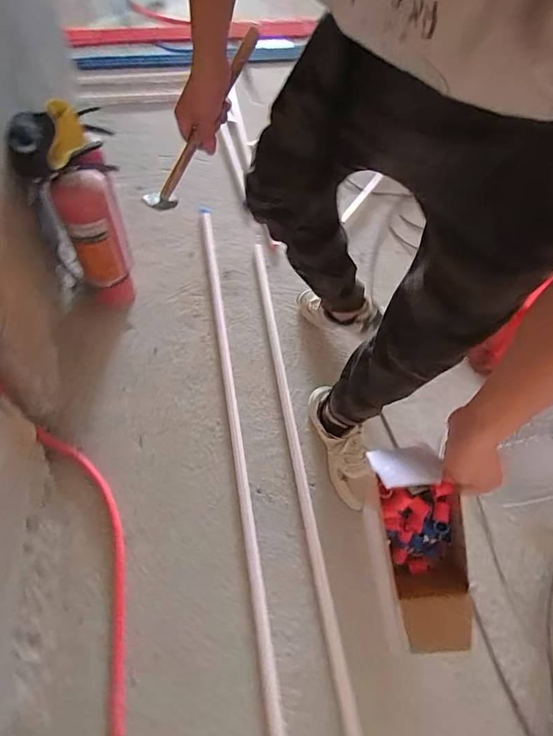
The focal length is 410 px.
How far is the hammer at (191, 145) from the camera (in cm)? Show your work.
Edges: (259, 33), (149, 207)
Actual size across the line of sight ≈ 32.8 cm
Apparent size = sqrt((259 - 149)^2 + (207 - 33)^2) = 206 px
Depth = focal length * actual size / apparent size = 410 * 32.8 / 206 = 65.3 cm
